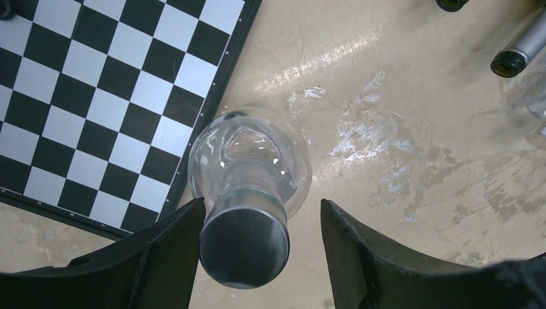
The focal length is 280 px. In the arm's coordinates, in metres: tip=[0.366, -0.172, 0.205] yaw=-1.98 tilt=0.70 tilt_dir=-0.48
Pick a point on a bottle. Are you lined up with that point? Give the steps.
Bottle: at (249, 170)
Spot straight below the gripper: (262, 202)
Gap right in the image ≈ -0.007 m
Gap up in the image ≈ 0.017 m
Image right, in the arm's axes = (cos(yaw), sin(yaw)) = (cos(-1.98), sin(-1.98)) = (-0.398, -0.917)
Image up, in the arm's axes = (-sin(yaw), cos(yaw)) = (0.917, -0.398)
Move = gap right × image right + gap up × image up = -0.007 × (-0.398, -0.917) + 0.017 × (0.917, -0.398) = (0.018, 0.000) m
Target = tip + move = (0.366, -0.172) + (0.018, 0.000) = (0.384, -0.172) m
Distance to move = √(0.018² + 0.000²) = 0.018 m
Lined up (within 0.02 m)? 0.018 < 0.02, so yes
